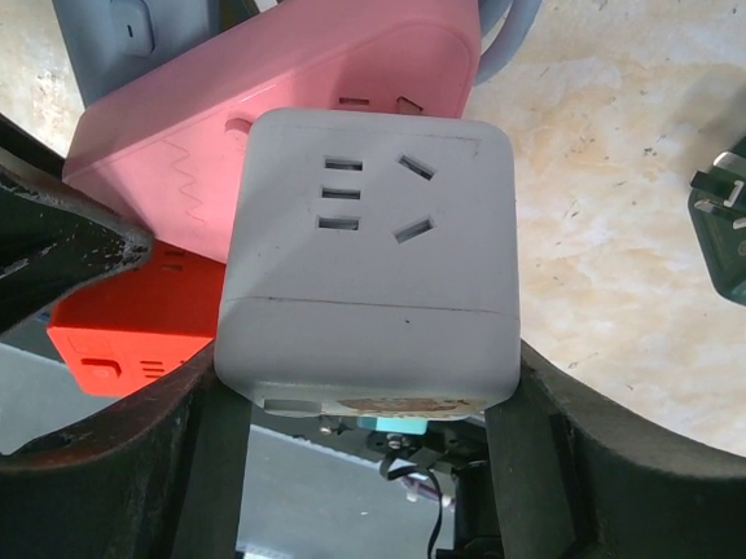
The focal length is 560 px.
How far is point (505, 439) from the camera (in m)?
0.11
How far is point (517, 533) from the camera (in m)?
0.10
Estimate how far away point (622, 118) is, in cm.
20.7
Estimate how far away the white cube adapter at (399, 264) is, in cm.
11.2
